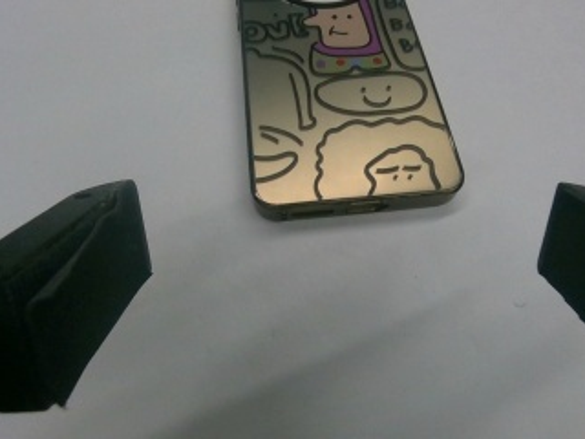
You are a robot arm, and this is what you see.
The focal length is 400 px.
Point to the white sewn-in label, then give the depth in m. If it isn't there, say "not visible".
not visible
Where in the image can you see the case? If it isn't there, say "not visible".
[351, 128]
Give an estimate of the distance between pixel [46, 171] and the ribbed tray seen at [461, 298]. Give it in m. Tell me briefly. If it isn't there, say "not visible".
not visible
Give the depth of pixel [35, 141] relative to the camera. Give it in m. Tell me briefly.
The depth is 0.165 metres.
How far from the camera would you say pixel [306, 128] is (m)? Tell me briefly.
That's 0.154 metres.
